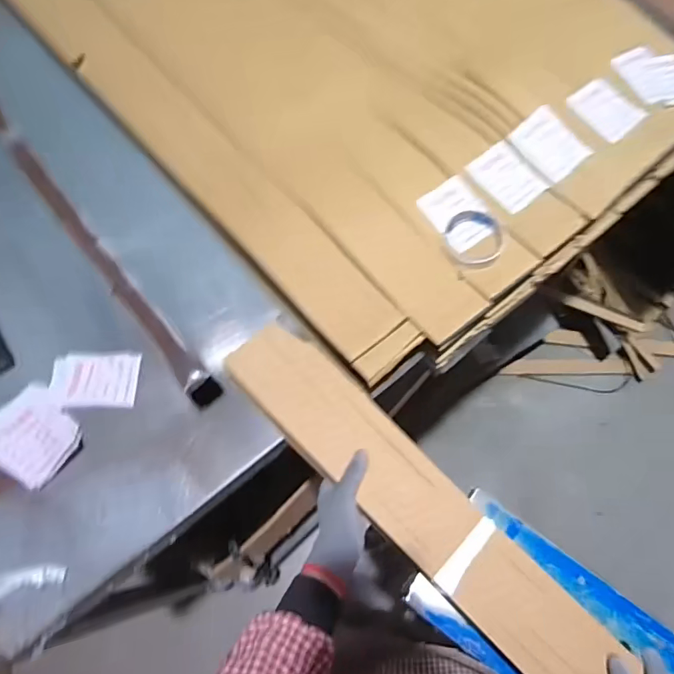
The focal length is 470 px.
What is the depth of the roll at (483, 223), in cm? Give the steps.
Opposite edges: (443, 238), (503, 238)
Actual size ≈ 8.5 cm
Size in pixels = 503 − 443 = 60 px
Depth = focal length × actual size ÷ size in pixels = 470 × 8.5 ÷ 60 = 66.6 cm
